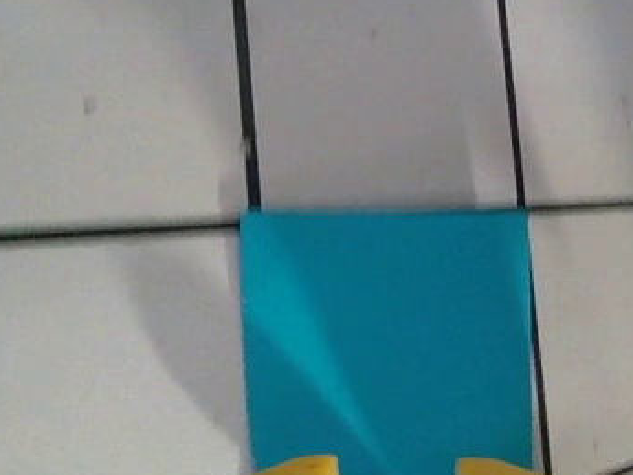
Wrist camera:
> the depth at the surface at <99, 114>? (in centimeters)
approximately 18.3 centimeters
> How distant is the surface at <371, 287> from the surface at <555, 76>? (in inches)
approximately 4.4 inches
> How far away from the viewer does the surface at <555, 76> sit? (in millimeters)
approximately 260 millimeters
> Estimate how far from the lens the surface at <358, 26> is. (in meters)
approximately 0.221 meters
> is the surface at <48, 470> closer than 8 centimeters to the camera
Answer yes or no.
no
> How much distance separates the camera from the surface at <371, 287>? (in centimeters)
approximately 21.6 centimeters
